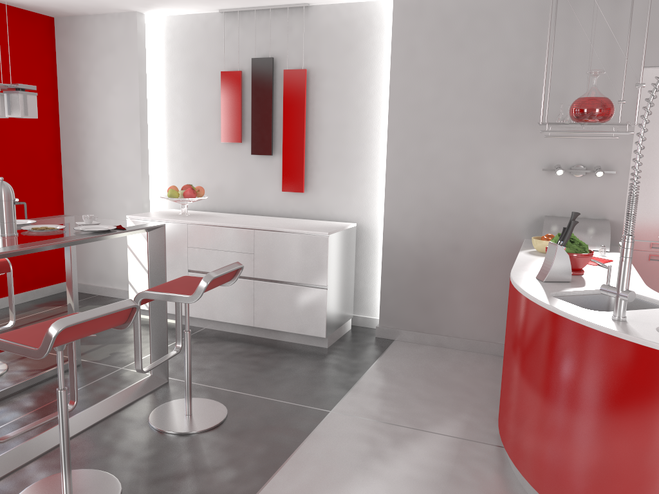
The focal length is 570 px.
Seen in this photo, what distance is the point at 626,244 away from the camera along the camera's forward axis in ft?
6.65

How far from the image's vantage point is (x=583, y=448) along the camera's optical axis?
2.10 m

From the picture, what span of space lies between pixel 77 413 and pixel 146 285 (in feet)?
6.03

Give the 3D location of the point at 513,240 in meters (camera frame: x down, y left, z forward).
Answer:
(-0.05, -1.31, 4.06)

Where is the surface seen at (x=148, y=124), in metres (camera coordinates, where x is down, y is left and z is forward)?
(-1.15, 1.69, 5.33)

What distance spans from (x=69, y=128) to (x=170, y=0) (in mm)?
1690

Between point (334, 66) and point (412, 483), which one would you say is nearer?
point (412, 483)

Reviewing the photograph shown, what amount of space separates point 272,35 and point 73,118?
2117 millimetres

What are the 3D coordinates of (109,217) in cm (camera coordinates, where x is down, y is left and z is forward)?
(-28, 208, 540)

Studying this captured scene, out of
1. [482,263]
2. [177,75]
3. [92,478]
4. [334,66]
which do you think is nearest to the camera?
[92,478]

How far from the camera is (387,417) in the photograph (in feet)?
10.5

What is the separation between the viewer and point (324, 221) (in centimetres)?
468

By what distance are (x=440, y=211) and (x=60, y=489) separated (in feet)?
9.72

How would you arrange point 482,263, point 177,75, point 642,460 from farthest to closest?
point 177,75, point 482,263, point 642,460

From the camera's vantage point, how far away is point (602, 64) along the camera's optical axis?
3.69m

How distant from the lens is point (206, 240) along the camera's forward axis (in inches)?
176

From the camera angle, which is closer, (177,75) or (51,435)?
(51,435)

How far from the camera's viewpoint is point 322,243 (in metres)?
4.10

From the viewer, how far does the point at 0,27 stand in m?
4.81

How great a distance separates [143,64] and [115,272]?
1.95 m

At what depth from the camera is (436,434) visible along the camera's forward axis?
3.01 m

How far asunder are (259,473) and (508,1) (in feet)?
10.9

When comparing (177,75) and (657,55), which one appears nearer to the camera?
(657,55)
